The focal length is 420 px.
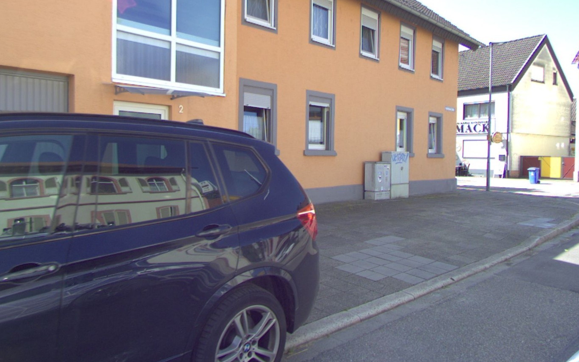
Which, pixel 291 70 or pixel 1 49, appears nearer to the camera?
pixel 1 49

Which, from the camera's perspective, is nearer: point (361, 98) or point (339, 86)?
point (339, 86)

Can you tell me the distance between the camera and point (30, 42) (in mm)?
4989

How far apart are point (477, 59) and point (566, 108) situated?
7553 millimetres

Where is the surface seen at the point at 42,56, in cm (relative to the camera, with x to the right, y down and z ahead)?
(-324, -156, 511)

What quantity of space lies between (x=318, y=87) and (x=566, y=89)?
32.7 meters

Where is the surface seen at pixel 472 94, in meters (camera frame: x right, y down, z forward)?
(13.77, -6.35, 33.52)

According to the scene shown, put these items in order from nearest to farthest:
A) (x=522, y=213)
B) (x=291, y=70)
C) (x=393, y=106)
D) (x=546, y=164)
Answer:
1. (x=291, y=70)
2. (x=522, y=213)
3. (x=393, y=106)
4. (x=546, y=164)

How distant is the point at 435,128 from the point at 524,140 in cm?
1874

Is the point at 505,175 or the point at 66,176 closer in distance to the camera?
the point at 66,176

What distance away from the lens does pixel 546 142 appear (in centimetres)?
3434

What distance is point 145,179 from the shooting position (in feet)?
7.07

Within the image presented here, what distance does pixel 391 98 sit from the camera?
46.0 feet

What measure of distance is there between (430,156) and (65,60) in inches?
538

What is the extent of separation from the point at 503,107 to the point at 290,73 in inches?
1037

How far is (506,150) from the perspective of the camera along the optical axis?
31.9 meters

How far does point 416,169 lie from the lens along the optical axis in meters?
15.5

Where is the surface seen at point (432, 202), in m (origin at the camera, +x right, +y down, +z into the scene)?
(3.92, 0.56, 12.32)

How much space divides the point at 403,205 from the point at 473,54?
30.7 m

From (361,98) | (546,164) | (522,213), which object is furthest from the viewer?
(546,164)

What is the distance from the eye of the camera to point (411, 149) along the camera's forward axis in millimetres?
15318

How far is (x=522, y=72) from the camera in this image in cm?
3152

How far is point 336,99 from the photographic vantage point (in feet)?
39.0
